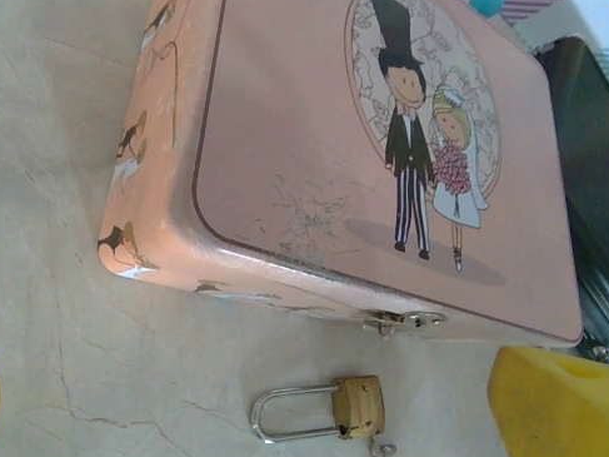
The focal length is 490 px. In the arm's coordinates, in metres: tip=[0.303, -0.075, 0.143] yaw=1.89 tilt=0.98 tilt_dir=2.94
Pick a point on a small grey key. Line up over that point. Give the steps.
Small grey key: at (380, 450)
Where the gripper would land: (48, 371)
Offset right in the picture ~ 0.185 m
Offset up in the picture ~ -0.043 m
Picture right, in the arm's axes = (cos(yaw), sin(yaw)) = (cos(1.89), sin(1.89)) = (-0.314, 0.949)
Picture up, in the arm's axes = (-sin(yaw), cos(yaw)) = (-0.949, -0.314)
Move = offset right * picture right + offset up * picture up = 0.185 * (-0.314, 0.949) + (-0.043) * (-0.949, -0.314) = (-0.017, 0.189) m
Target = tip + move = (0.303, -0.075) + (-0.017, 0.189) = (0.286, 0.114) m
Length of the move = sqrt((-0.017)**2 + 0.189**2) = 0.190 m
Lined up already (within 0.02 m)? 0.190 >= 0.02, so no
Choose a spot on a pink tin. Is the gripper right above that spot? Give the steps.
Pink tin: at (383, 125)
Where the gripper would land: (48, 371)
Offset right in the picture ~ 0.097 m
Offset up in the picture ~ 0.094 m
Picture right, in the arm's axes = (cos(yaw), sin(yaw)) = (cos(1.89), sin(1.89)) = (-0.314, 0.949)
Picture up, in the arm's axes = (-sin(yaw), cos(yaw)) = (-0.949, -0.314)
Move = offset right * picture right + offset up * picture up = 0.097 * (-0.314, 0.949) + 0.094 * (-0.949, -0.314) = (-0.120, 0.063) m
Target = tip + move = (0.303, -0.075) + (-0.120, 0.063) = (0.183, -0.012) m
Length of the move = sqrt((-0.120)**2 + 0.063**2) = 0.136 m
Lined up (within 0.02 m)? 0.136 >= 0.02, so no
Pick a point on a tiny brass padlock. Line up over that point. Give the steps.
Tiny brass padlock: at (357, 407)
Where the gripper would land: (48, 371)
Offset right in the picture ~ 0.152 m
Offset up in the picture ~ -0.020 m
Picture right, in the arm's axes = (cos(yaw), sin(yaw)) = (cos(1.89), sin(1.89)) = (-0.314, 0.949)
Picture up, in the arm's axes = (-sin(yaw), cos(yaw)) = (-0.949, -0.314)
Move = offset right * picture right + offset up * picture up = 0.152 * (-0.314, 0.949) + (-0.020) * (-0.949, -0.314) = (-0.029, 0.151) m
Target = tip + move = (0.303, -0.075) + (-0.029, 0.151) = (0.274, 0.076) m
Length of the move = sqrt((-0.029)**2 + 0.151**2) = 0.154 m
Lined up already (within 0.02 m)? 0.154 >= 0.02, so no
